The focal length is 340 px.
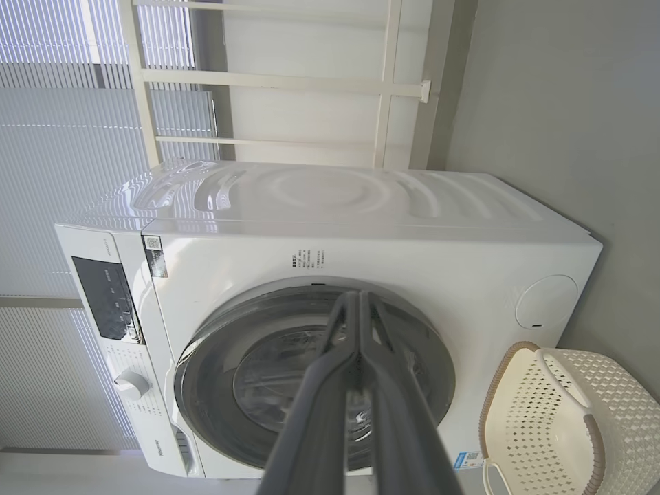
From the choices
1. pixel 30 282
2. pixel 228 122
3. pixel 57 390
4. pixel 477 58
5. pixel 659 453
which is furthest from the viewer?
pixel 57 390

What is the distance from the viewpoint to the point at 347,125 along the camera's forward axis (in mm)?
1173

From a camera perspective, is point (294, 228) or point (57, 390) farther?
point (57, 390)

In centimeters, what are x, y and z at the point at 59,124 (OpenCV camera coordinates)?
(-90.2, -41.0, 114.6)

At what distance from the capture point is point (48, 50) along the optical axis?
3.468ft

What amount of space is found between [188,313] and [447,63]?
0.998 m

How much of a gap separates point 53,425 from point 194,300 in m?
1.973

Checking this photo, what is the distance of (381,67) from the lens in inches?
42.26

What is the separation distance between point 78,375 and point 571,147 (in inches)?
81.98

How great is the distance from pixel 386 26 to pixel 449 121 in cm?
35.0

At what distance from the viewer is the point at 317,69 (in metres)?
1.069

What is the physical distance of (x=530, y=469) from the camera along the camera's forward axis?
529mm

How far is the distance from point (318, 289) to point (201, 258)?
161 millimetres

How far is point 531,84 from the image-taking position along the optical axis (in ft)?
2.266

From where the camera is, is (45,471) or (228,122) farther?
(45,471)

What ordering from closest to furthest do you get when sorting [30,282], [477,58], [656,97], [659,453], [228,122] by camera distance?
1. [659,453]
2. [656,97]
3. [477,58]
4. [228,122]
5. [30,282]

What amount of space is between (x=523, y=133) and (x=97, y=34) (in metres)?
1.252

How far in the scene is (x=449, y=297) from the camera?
51.1cm

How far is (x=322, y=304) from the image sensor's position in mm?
457

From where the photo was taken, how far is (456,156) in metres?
1.099

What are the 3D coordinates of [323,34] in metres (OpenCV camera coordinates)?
(-0.020, -0.655, 1.031)

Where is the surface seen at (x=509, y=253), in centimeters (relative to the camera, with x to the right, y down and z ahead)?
(25.8, 0.9, 47.5)

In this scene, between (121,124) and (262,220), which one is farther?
(121,124)
